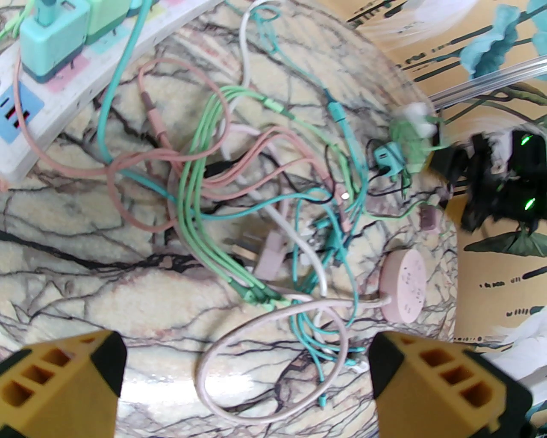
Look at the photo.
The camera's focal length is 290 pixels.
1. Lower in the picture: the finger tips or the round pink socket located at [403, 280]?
The finger tips are lower in the picture.
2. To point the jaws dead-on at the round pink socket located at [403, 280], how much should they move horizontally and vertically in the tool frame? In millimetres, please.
The sideways and vertical offset from the gripper's axis to the round pink socket located at [403, 280] is 203 millimetres to the right and 134 millimetres down.
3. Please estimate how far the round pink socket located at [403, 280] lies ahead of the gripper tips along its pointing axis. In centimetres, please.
The round pink socket located at [403, 280] is 17 centimetres ahead.
